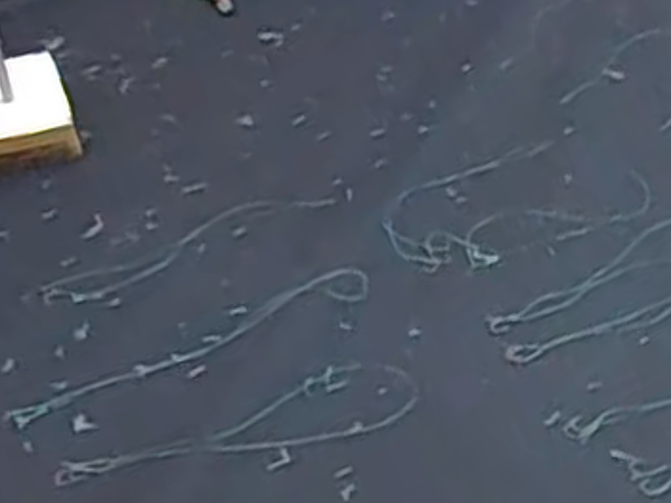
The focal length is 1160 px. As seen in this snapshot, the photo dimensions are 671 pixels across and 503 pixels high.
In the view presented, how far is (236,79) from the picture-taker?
0.69m

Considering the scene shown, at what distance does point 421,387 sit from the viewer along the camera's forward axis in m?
0.45

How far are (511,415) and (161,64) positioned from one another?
1.167ft

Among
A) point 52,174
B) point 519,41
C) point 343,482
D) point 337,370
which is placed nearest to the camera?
point 343,482

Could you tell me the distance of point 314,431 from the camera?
0.43 meters

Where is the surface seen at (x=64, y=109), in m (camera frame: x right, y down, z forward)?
(-0.143, -0.075, 0.635)

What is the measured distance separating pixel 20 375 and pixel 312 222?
5.93 inches

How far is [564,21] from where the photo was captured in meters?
0.73

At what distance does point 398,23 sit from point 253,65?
0.11m

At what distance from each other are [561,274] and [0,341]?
0.23 m

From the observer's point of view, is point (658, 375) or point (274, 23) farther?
point (274, 23)

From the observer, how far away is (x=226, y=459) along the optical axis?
1.357 feet

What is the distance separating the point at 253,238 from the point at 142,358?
92mm

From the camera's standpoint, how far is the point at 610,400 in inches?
17.11

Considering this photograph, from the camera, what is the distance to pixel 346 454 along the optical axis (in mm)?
420

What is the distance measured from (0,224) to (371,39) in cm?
26.6

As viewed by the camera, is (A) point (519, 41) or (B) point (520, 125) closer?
(B) point (520, 125)

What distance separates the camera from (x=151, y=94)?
66.9cm

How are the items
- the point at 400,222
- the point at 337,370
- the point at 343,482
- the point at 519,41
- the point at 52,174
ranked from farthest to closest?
the point at 519,41
the point at 52,174
the point at 400,222
the point at 337,370
the point at 343,482

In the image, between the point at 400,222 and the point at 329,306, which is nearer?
the point at 329,306

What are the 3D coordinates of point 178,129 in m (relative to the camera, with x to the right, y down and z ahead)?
(-0.084, -0.066, 0.639)

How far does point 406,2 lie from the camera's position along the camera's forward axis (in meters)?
0.78

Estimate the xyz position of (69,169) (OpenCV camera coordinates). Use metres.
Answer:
(-0.134, -0.042, 0.606)
